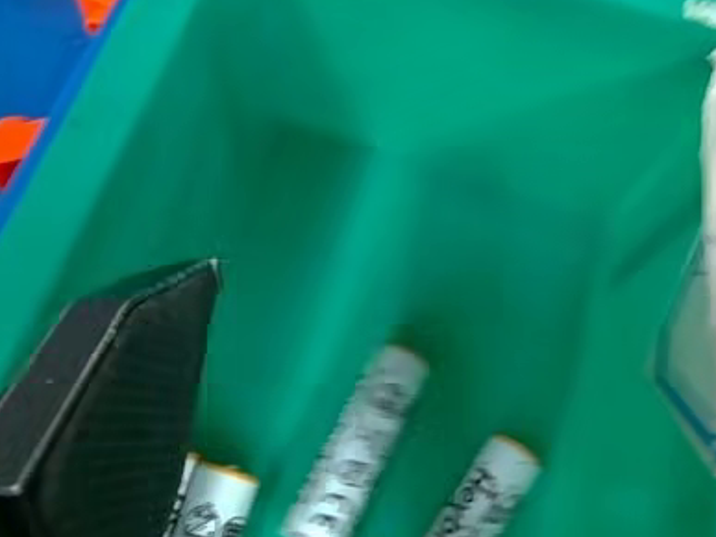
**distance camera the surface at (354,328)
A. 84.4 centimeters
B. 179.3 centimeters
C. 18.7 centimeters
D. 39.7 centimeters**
C

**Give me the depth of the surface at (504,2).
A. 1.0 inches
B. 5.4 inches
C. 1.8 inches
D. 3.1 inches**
B

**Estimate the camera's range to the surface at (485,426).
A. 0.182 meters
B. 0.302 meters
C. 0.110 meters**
A

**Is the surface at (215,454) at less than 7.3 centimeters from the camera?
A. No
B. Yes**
A

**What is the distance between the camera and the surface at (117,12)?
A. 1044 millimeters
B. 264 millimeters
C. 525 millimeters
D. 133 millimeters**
D

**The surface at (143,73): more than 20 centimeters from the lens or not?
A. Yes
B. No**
B

